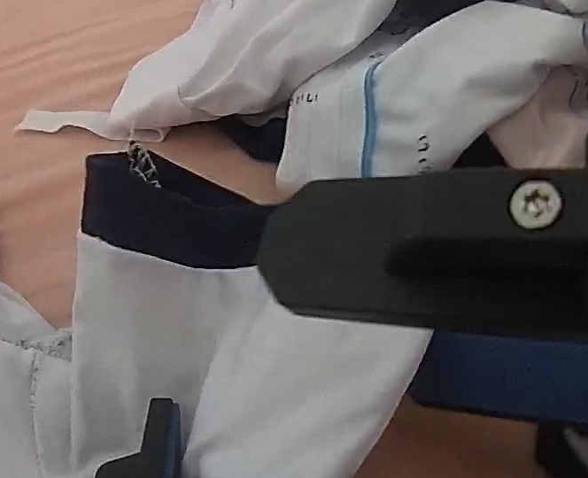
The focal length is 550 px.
The z-distance from the camera to the point at (10,235) is 19.5 centimeters.
The z-distance from the camera to the point at (58,403) is 13.8 centimeters.
The z-distance from the camera to the point at (1,370) is 14.4 centimeters.
The z-distance from the camera to the point at (172,332) is 15.3 centimeters.
The z-distance from the camera to the point at (165,131) is 26.0 centimeters.
The z-distance from the camera to the point at (416,19) is 21.0 centimeters.
